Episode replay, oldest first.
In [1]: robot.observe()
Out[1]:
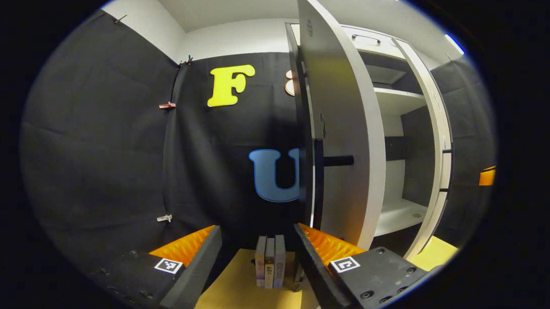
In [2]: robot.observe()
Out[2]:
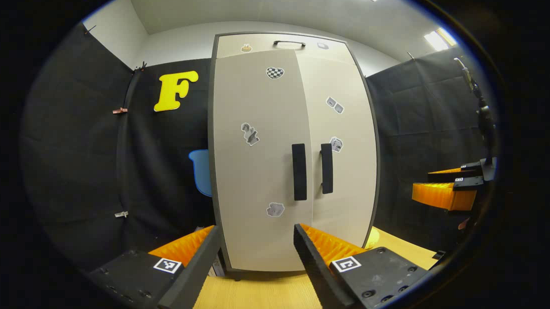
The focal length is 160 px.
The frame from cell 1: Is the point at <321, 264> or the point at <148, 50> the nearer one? the point at <321, 264>
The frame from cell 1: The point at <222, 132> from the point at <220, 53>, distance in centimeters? 70.7 cm
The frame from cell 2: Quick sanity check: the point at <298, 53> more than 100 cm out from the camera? no
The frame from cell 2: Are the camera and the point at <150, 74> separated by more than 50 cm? yes
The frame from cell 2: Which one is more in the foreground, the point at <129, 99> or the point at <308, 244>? the point at <308, 244>
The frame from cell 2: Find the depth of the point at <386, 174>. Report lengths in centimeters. 107.5 cm
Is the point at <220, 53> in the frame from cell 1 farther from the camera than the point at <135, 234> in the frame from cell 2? yes
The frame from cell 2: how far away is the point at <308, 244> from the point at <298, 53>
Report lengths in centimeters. 60.8 cm
